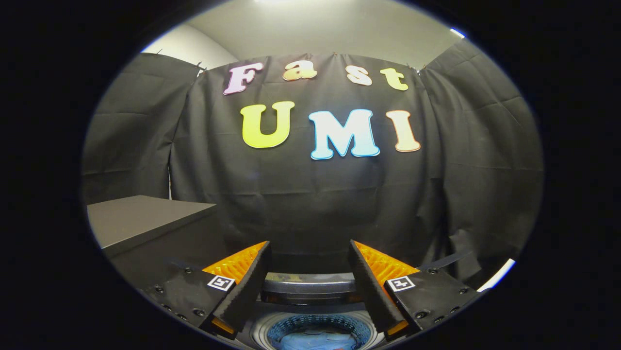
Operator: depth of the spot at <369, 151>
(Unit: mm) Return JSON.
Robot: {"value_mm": 751}
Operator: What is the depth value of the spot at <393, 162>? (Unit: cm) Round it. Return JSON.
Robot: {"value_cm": 75}
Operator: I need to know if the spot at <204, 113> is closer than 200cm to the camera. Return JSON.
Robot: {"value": true}
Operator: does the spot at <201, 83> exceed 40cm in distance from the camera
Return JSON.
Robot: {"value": true}
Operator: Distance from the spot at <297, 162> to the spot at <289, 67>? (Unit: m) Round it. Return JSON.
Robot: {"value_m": 0.77}
